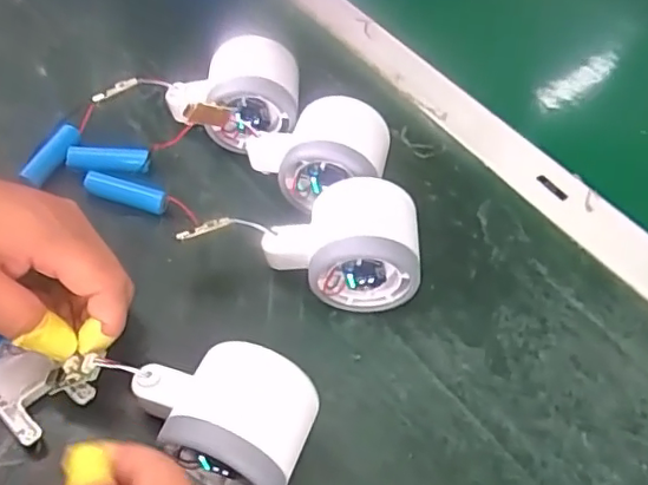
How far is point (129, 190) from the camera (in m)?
0.40
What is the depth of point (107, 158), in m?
0.41
